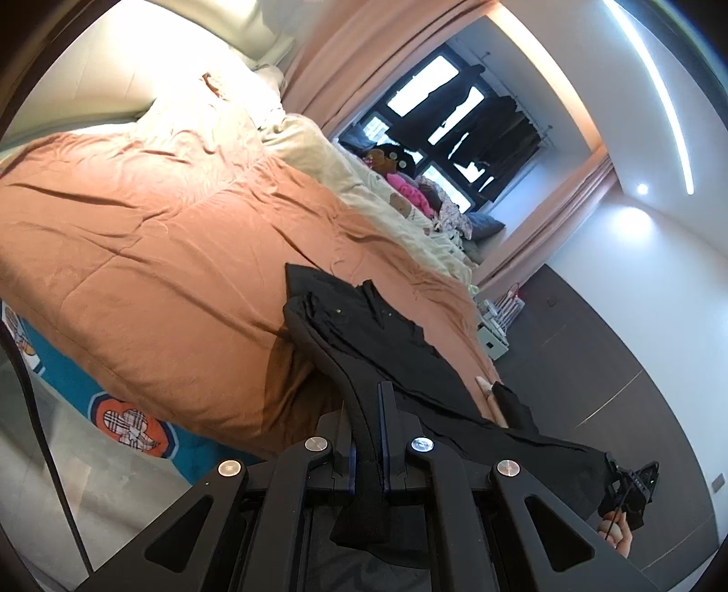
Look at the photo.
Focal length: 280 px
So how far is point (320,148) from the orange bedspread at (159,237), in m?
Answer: 0.970 metres.
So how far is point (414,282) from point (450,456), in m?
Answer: 1.104 metres.
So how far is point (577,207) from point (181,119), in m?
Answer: 2.449 metres.
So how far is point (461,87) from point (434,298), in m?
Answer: 1.798 metres.
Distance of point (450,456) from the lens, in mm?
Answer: 70 millimetres.
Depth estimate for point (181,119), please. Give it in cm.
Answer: 54.2 centimetres.
